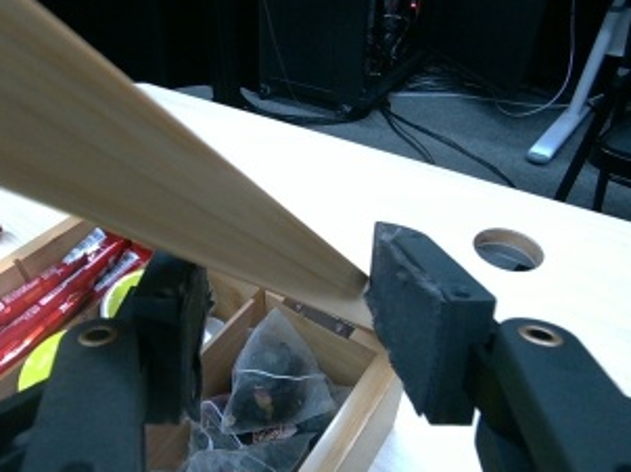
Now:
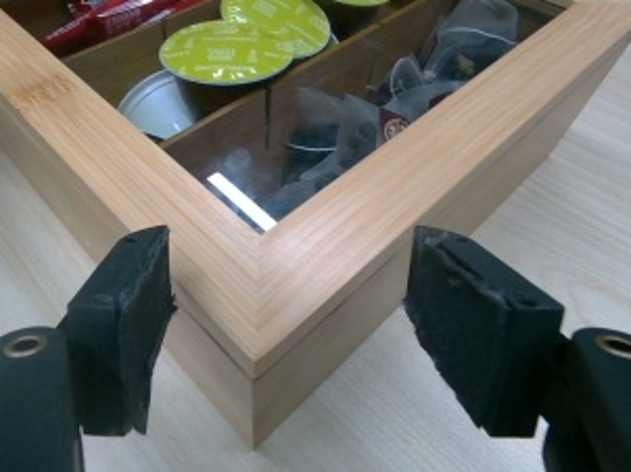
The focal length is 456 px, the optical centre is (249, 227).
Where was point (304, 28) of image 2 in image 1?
hidden
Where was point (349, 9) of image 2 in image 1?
hidden
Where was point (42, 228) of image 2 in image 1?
out of view
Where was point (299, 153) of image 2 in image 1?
out of view
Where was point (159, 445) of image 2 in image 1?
out of view
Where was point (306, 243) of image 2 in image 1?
out of view
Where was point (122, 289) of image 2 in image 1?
on the gripper
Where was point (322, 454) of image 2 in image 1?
out of view
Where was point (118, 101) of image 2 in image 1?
out of view
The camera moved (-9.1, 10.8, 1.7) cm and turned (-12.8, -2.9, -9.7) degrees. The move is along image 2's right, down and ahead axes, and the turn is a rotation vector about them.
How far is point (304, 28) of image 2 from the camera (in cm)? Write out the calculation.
Match in image 1: hidden, so can't triangulate
Depth by eye: about 21.3 cm
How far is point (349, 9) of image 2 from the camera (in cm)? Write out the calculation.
Match in image 1: hidden, so can't triangulate
Depth by eye: about 21.9 cm
